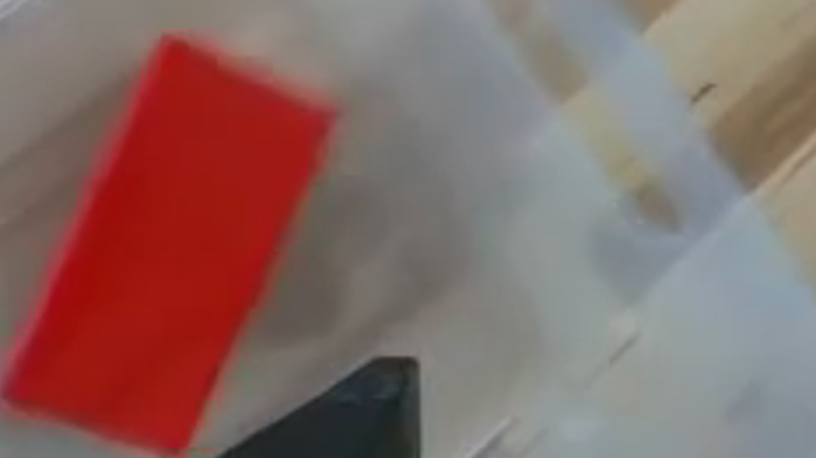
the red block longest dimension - 0.06 m
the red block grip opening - 0.03 m
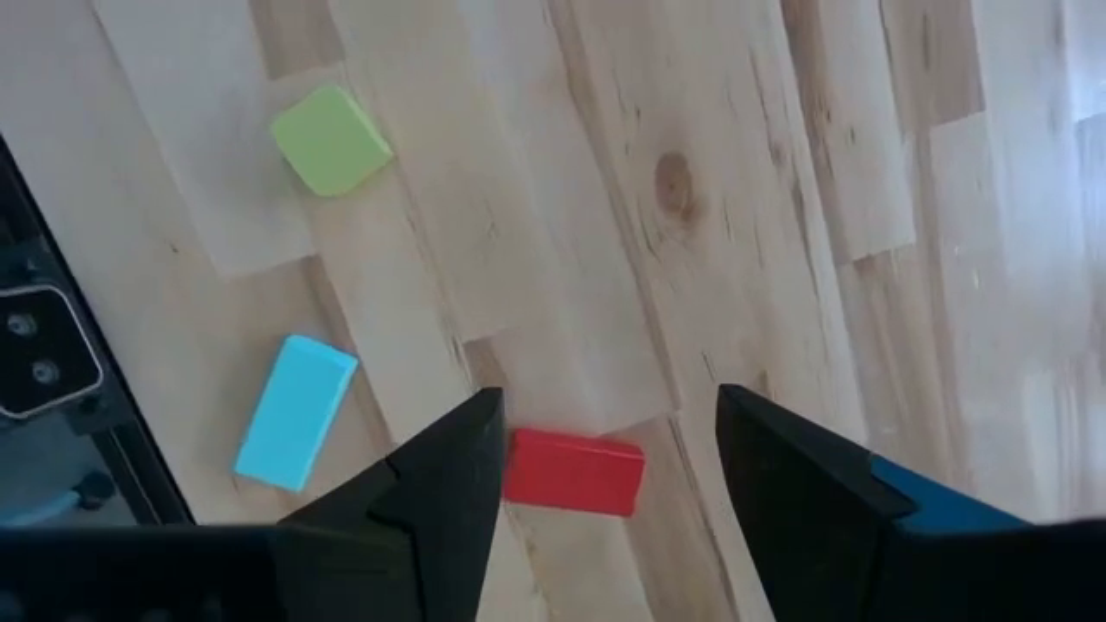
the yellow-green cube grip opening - 0.03 m
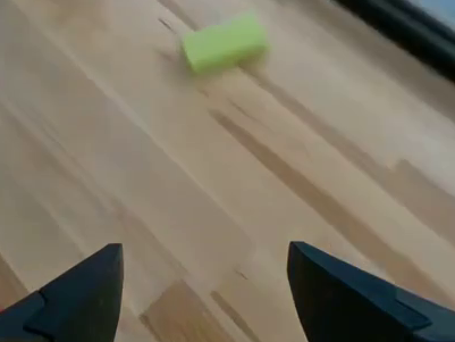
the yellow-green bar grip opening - 0.03 m
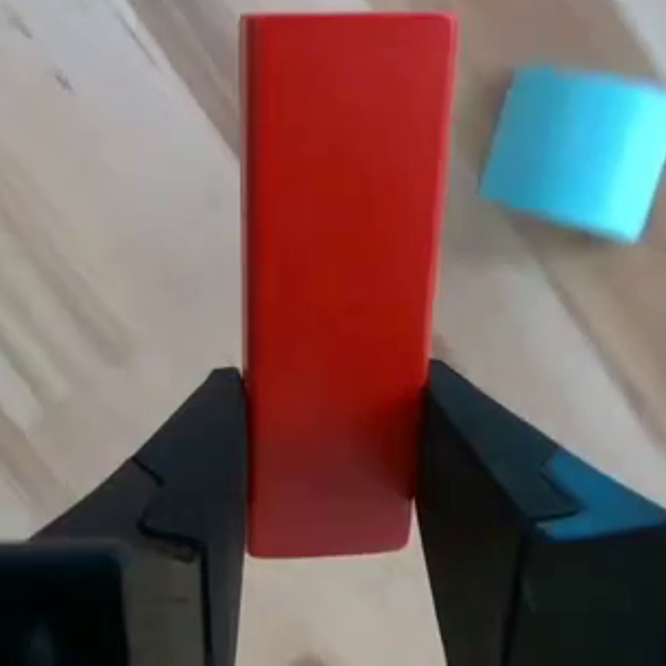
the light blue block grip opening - 0.04 m
